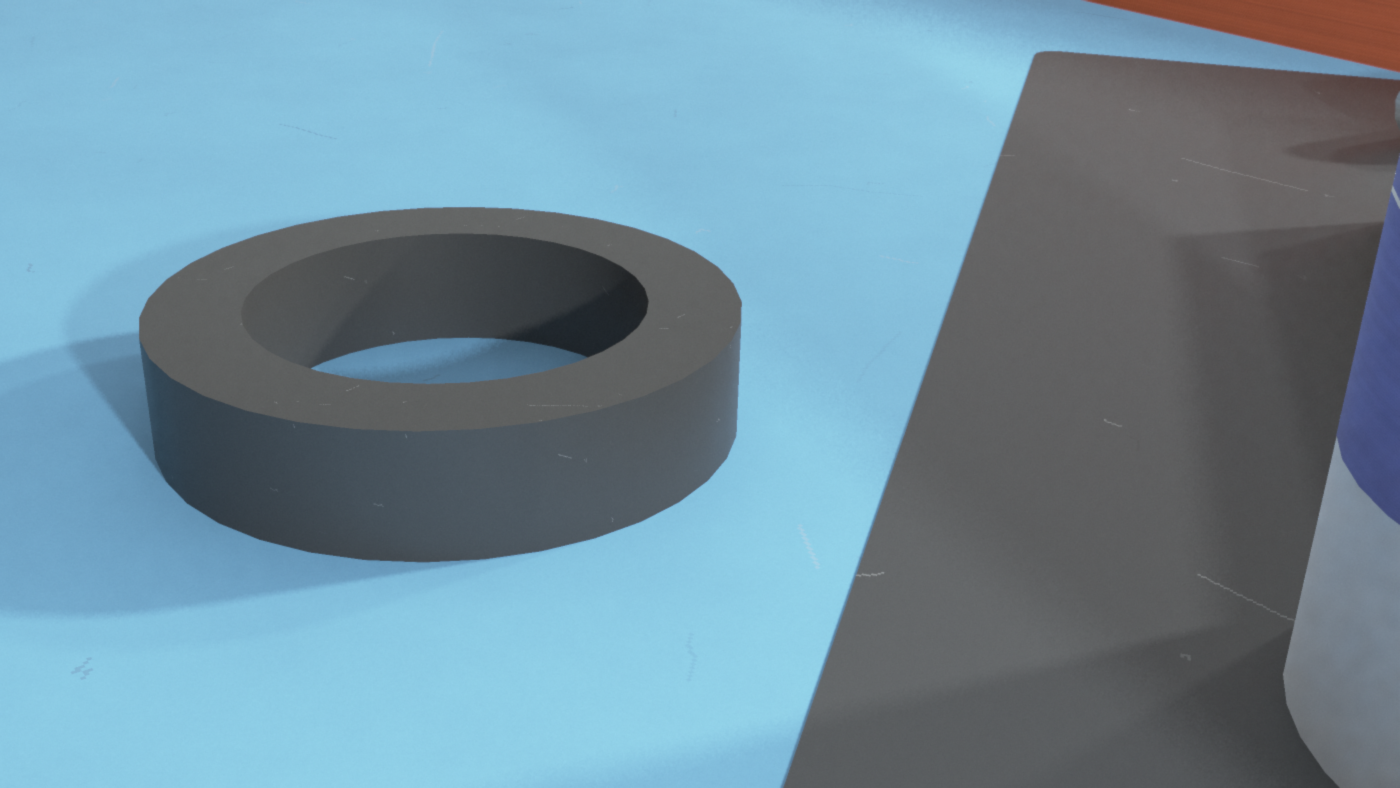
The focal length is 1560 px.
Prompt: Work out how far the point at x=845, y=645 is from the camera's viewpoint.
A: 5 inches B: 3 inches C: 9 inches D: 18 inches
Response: C: 9 inches

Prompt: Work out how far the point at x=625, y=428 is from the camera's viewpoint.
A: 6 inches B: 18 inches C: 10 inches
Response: C: 10 inches

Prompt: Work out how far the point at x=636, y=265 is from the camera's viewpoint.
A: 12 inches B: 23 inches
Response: A: 12 inches

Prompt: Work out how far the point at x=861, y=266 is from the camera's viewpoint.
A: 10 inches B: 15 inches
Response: B: 15 inches

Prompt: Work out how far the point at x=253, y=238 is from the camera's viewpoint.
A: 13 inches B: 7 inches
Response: A: 13 inches

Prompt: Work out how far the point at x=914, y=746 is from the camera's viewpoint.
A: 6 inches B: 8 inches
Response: B: 8 inches

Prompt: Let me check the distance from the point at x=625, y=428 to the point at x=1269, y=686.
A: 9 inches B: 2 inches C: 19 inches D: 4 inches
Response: D: 4 inches

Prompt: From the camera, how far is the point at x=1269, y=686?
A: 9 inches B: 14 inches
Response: A: 9 inches

